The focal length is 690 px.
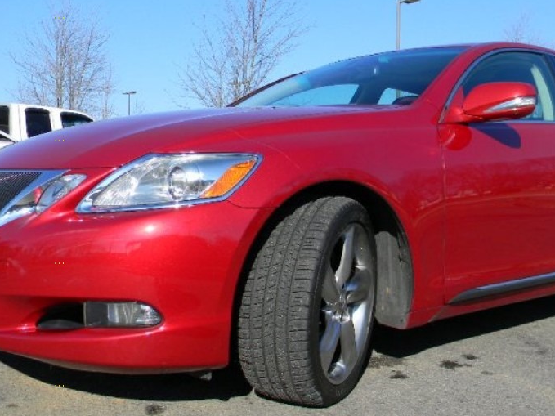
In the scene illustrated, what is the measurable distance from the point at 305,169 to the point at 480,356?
142 cm

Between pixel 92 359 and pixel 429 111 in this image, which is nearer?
pixel 92 359

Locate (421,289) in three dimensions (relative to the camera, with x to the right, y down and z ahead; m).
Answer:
(0.59, 0.33, 2.80)

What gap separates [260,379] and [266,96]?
1972mm

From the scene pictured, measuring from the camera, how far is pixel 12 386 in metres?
2.69

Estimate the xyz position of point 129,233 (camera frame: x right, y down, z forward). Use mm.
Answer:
(-455, 77, 2153)

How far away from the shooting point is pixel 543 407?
8.43 ft

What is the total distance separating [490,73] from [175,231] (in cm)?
206

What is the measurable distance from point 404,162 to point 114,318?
1.27 metres

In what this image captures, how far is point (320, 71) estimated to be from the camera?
13.2 feet

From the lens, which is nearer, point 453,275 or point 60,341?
point 60,341

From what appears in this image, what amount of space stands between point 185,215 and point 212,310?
1.04 feet

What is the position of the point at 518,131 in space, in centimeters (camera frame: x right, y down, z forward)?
(118, -37, 329)

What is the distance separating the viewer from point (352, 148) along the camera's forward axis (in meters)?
2.60

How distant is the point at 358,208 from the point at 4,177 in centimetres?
129

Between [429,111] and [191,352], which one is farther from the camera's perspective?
[429,111]

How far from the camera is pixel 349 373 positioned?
8.57ft

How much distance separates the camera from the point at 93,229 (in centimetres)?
217

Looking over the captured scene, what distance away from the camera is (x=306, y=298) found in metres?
2.31

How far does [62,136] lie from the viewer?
277 cm

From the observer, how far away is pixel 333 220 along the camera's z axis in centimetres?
244
